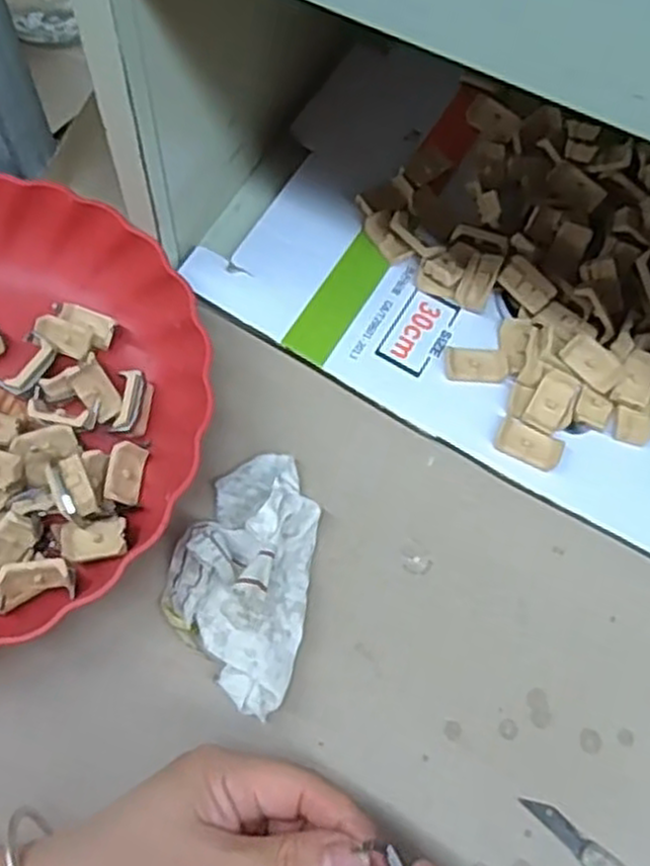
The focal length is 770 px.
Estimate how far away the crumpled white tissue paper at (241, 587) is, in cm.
36.8
